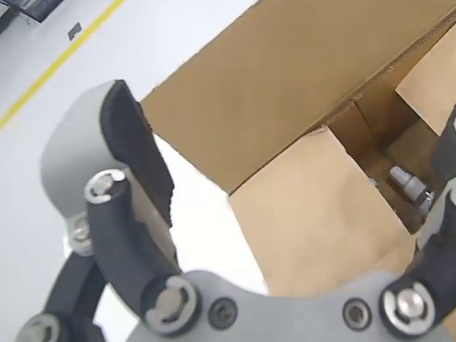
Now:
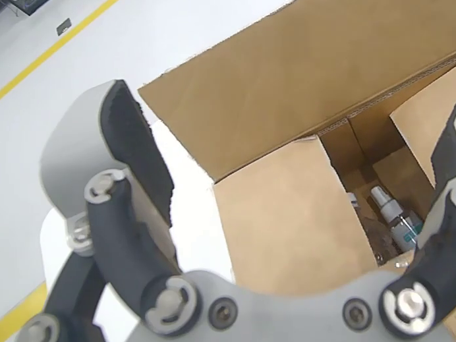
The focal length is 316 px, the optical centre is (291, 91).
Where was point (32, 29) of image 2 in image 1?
[44, 37]
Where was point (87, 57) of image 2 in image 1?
[99, 59]
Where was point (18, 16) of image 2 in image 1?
[30, 25]
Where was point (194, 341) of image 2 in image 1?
on the gripper
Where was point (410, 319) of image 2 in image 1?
on the gripper
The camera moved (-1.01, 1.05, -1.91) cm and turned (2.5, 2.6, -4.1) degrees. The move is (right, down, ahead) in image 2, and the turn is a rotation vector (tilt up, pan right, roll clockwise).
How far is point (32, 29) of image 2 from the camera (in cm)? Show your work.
Match in image 1: (44, 37)
Lens distortion: too large to triangulate
Depth by eye ≈ 215.1 cm
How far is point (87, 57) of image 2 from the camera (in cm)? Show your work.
Match in image 1: (99, 59)
Lens distortion: too large to triangulate
Depth by eye ≈ 179.4 cm
